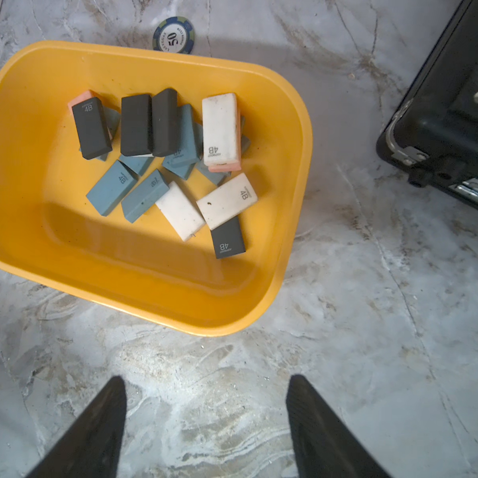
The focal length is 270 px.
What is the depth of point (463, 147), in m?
0.150
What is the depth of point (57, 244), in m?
0.260
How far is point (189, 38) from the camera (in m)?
0.244
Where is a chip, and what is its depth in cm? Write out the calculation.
Position in the image: (173, 35)
Endpoints: (154, 32), (195, 37)
Size in the image = √((195 − 154)² + (37 − 32)²) = 41 px
Actual size ≈ 4.0 cm
Depth = focal length × actual size ÷ size in the image = 270 × 4.0 ÷ 41 = 26.3 cm
